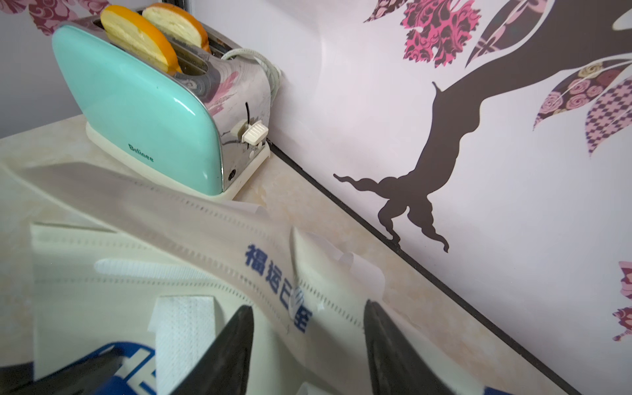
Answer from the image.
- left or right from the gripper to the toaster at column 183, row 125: left
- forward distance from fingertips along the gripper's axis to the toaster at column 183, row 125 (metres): 0.209
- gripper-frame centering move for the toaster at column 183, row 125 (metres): left by 0.154 and up by 0.033
